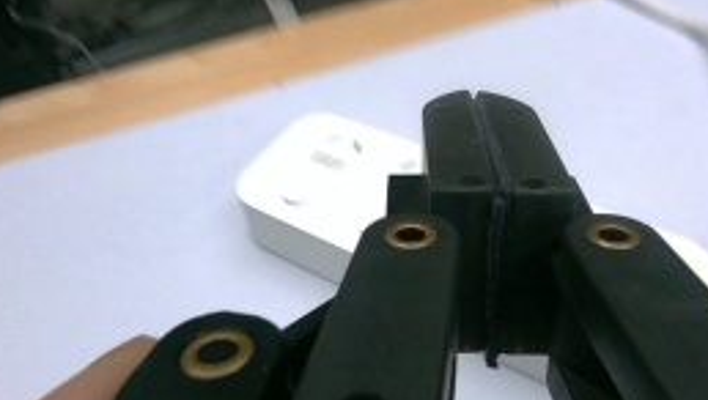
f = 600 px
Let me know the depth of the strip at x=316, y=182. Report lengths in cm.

27.8 centimeters

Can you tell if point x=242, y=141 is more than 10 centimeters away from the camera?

yep

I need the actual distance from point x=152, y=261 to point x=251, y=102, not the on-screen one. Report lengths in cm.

12.3 centimeters

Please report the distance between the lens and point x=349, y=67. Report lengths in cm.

39.2 centimeters

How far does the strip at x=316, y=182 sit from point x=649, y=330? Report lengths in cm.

22.6 centimeters

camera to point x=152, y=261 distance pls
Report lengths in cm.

30.3 centimeters

